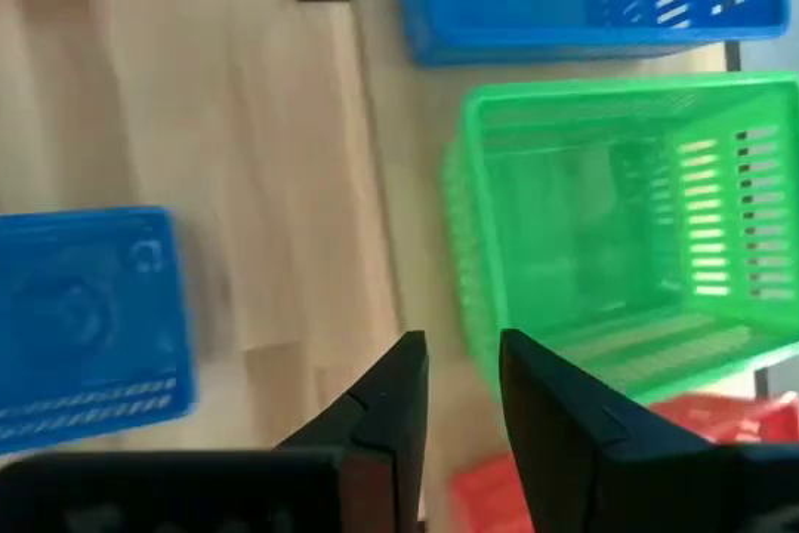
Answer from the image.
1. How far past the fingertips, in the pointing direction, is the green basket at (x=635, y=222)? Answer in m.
approx. 0.136 metres
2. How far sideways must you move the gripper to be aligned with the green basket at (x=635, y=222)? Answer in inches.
3.8 inches right
